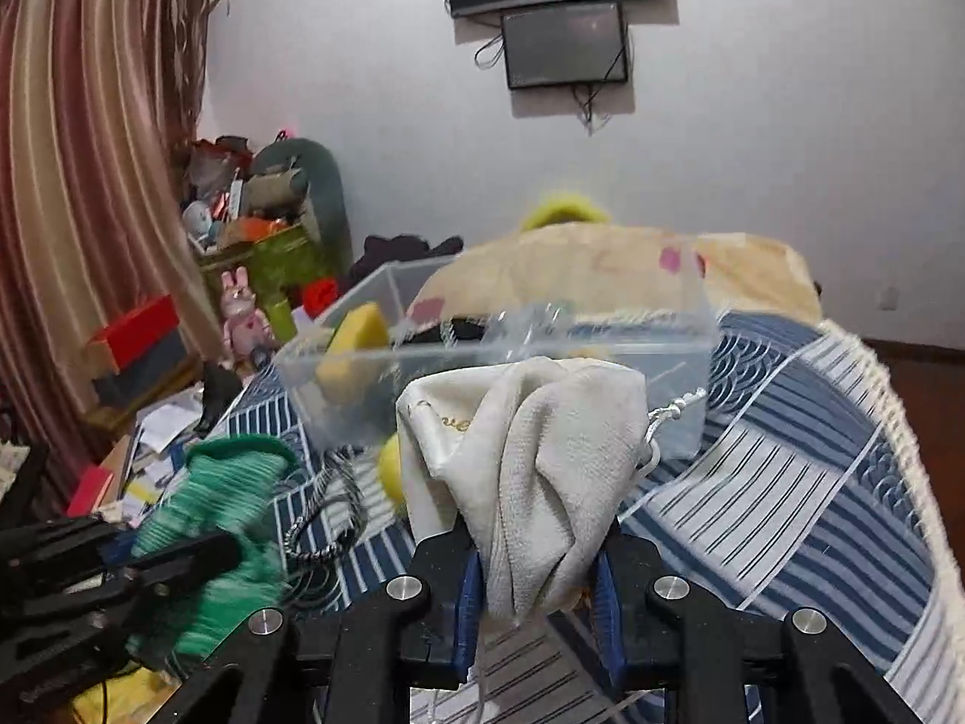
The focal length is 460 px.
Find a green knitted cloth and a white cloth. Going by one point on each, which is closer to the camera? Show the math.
Green knitted cloth: at (229, 483), depth ≈ 15.6 cm
White cloth: at (529, 446), depth ≈ 9.1 cm
Depths: 9.1 < 15.6
Answer: white cloth
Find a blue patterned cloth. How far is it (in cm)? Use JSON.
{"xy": [792, 506], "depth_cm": 18.3}
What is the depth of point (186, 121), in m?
1.355
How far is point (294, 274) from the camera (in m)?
1.509
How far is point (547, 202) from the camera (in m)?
1.515
